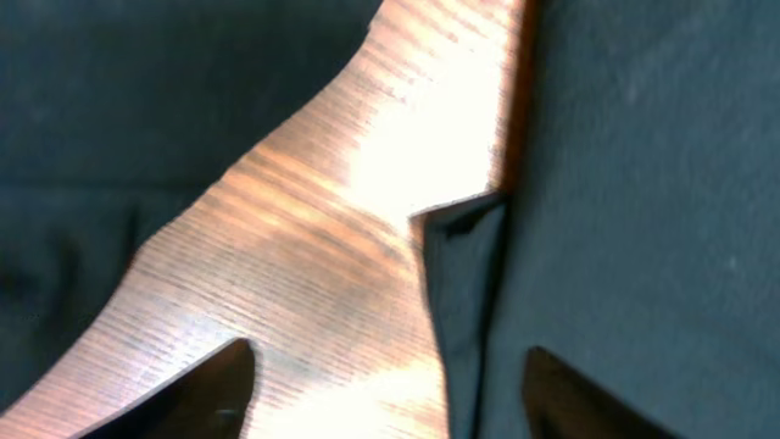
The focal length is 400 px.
1. How far ahead of your fingertips is the black garment located at (150, 84), counting only the way the gripper faces?
2.2 inches ahead.
2. To get my fingers lined up with the black garment located at (150, 84), which way and how far do I move sideways?
Something like 2.9 inches to the left.
